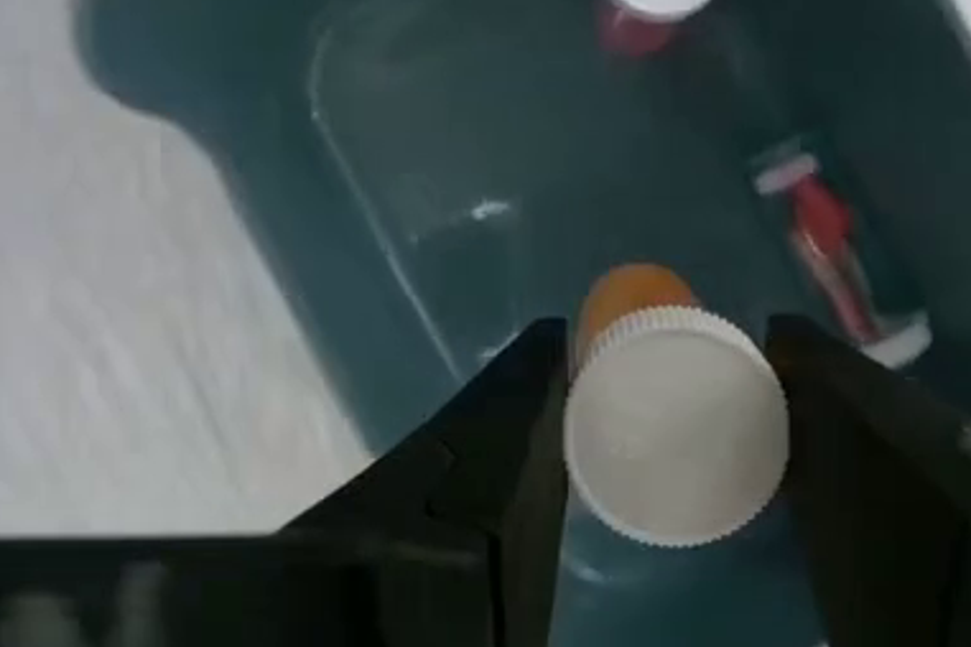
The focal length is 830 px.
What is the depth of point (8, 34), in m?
0.22
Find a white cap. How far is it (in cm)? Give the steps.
Location: (674, 411)
Edge pixels: (676, 306), (676, 546)
Size in pixels = 546 - 306 = 240 px
Real size ≈ 2.7 cm
Depth = focal length · real size / size in pixels = 830 · 2.7 / 240 = 9.3 cm
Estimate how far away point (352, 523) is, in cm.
5.8
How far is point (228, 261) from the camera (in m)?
0.23
